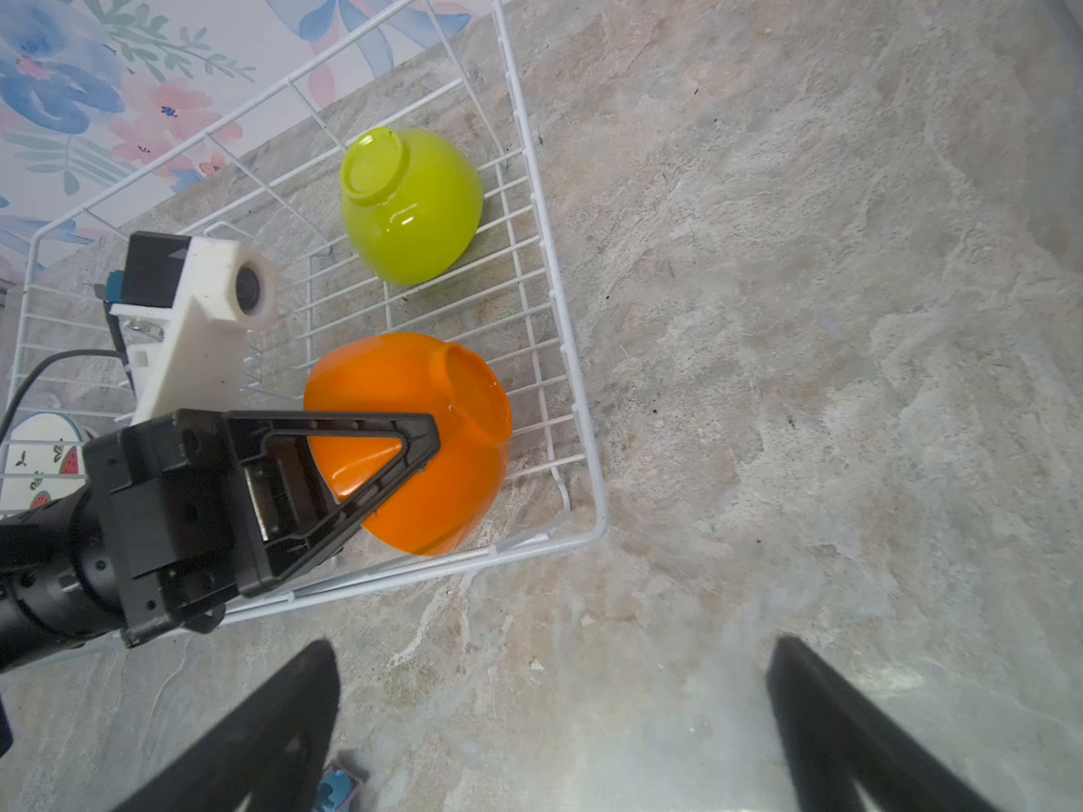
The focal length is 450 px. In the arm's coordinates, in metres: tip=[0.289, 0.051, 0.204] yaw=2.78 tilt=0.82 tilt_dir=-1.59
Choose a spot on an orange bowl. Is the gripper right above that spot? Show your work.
Orange bowl: pixel (457, 490)
Going straight down, the gripper lands at: (660, 591)
Offset right in the image ≈ -0.079 m
Offset up in the image ≈ 0.047 m
Image right, in the arm's axes = (cos(yaw), sin(yaw)) = (cos(2.78), sin(2.78)) = (-0.935, 0.354)
Image up, in the arm's axes = (-sin(yaw), cos(yaw)) = (-0.354, -0.935)
Move = offset right * image right + offset up * image up = -0.079 * (-0.935, 0.354) + 0.047 * (-0.354, -0.935) = (0.057, -0.072) m
Goal = tip + move = (0.289, 0.051) + (0.057, -0.072) = (0.346, -0.021) m
Distance to move = sqrt(0.057^2 + (-0.072)^2) = 0.092 m
Lined up (within 0.02 m)? 0.092 >= 0.02, so no
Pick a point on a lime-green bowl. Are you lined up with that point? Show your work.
Lime-green bowl: pixel (410, 204)
Going straight down, the gripper lands at: (660, 591)
Offset right in the image ≈ -0.141 m
Offset up in the image ≈ 0.234 m
Image right, in the arm's axes = (cos(yaw), sin(yaw)) = (cos(2.78), sin(2.78)) = (-0.935, 0.354)
Image up, in the arm's axes = (-sin(yaw), cos(yaw)) = (-0.354, -0.935)
Move = offset right * image right + offset up * image up = -0.141 * (-0.935, 0.354) + 0.234 * (-0.354, -0.935) = (0.049, -0.269) m
Goal = tip + move = (0.289, 0.051) + (0.049, -0.269) = (0.338, -0.218) m
Distance to move = sqrt(0.049^2 + (-0.269)^2) = 0.273 m
Lined up (within 0.02 m)? 0.273 >= 0.02, so no
